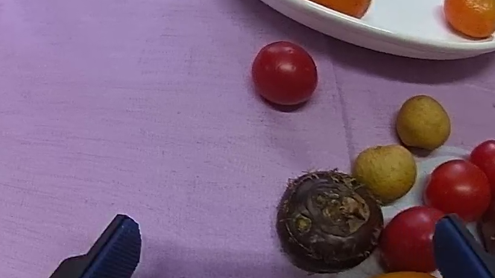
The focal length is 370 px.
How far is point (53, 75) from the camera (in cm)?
17.4
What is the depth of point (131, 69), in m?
0.185
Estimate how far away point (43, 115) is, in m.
0.159
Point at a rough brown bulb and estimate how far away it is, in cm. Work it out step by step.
Location: (329, 221)
Endpoints: (285, 190), (373, 250)
Span in pixels = sqrt((373 - 285)**2 + (250 - 190)**2) = 107 px
True span ~ 4.1 cm
Depth = focal length * true span / span in pixels = 370 * 4.1 / 107 = 14.2 cm
